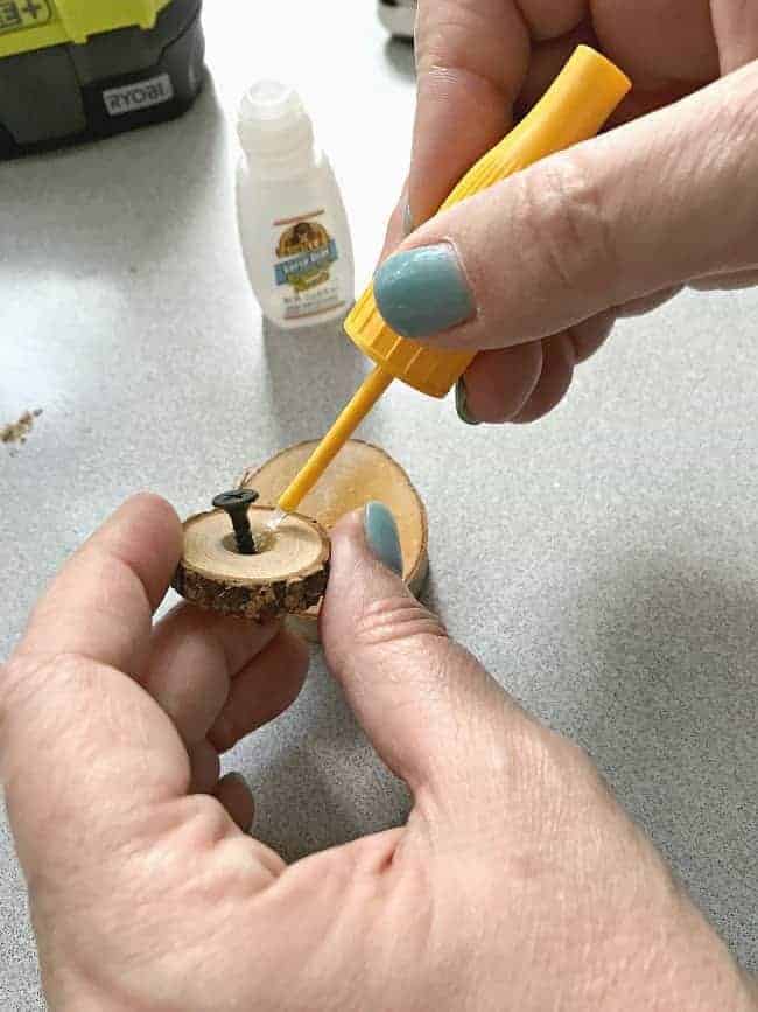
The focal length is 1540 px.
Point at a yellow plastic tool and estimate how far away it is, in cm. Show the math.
Position in the image: (512, 154)
Opposite edges: (285, 511), (603, 56)
Apparent size = sqrt((603 - 285)^2 + (511 - 56)^2) = 555 px
Physical size ≈ 8.9 cm
Distance = focal length * physical size / apparent size = 1540 * 8.9 / 555 = 24.7 cm
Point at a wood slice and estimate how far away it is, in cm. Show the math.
Position in the image: (351, 495)
Opposite edges: (272, 458), (426, 544)
Apparent size = sqrt((426 - 272)^2 + (544 - 458)^2) = 176 px
Physical size ≈ 3.5 cm
Distance = focal length * physical size / apparent size = 1540 * 3.5 / 176 = 30.6 cm
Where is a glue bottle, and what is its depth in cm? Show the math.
Position in the image: (290, 214)
Opposite edges: (265, 81), (311, 323)
Apparent size = sqrt((311 - 265)^2 + (323 - 81)^2) = 246 px
Physical size ≈ 5.3 cm
Distance = focal length * physical size / apparent size = 1540 * 5.3 / 246 = 33.2 cm
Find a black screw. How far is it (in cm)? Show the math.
Position in the image: (239, 516)
Opposite edges: (234, 489), (248, 555)
Apparent size = sqrt((248 - 234)^2 + (555 - 489)^2) = 67 px
Physical size ≈ 1.1 cm
Distance = focal length * physical size / apparent size = 1540 * 1.1 / 67 = 25.3 cm
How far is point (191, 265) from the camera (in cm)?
37.1
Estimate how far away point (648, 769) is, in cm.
27.9
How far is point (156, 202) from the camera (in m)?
0.388
